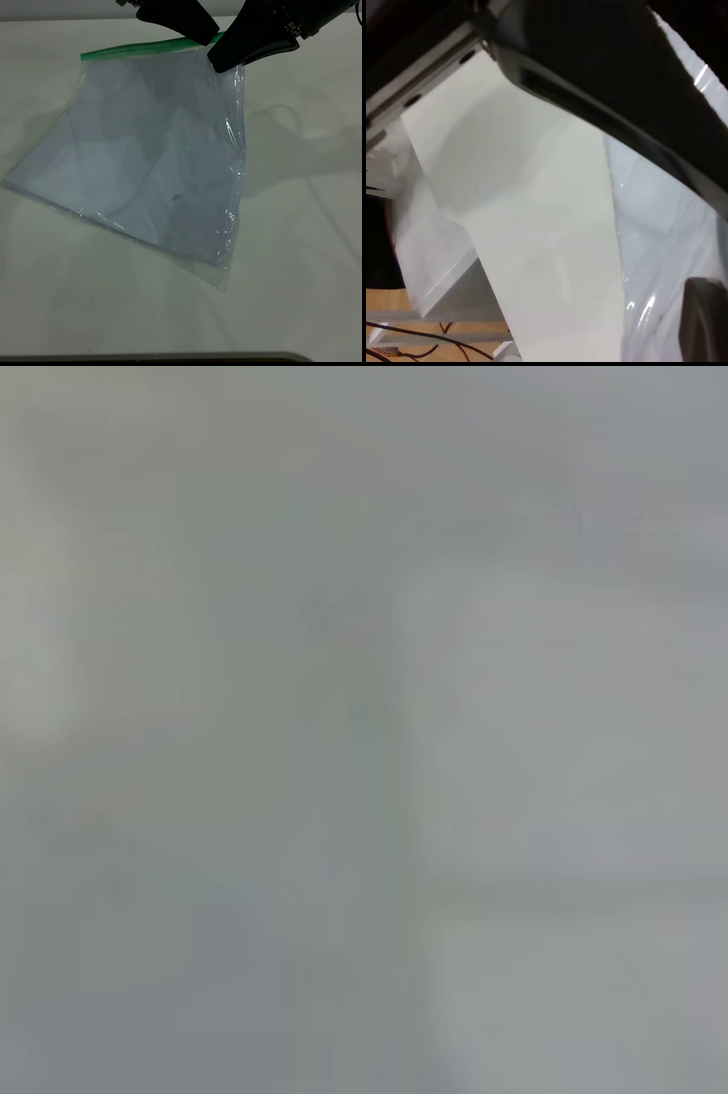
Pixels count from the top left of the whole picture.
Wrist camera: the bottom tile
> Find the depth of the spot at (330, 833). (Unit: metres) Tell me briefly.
0.346 meters, roughly.
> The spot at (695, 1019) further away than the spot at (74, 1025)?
Yep.
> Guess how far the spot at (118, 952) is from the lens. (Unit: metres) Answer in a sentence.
The camera is 0.316 meters from the spot at (118, 952).
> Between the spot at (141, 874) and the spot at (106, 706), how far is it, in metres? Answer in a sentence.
That's roughly 0.033 meters.
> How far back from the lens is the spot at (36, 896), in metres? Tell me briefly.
Depth: 0.316 meters.
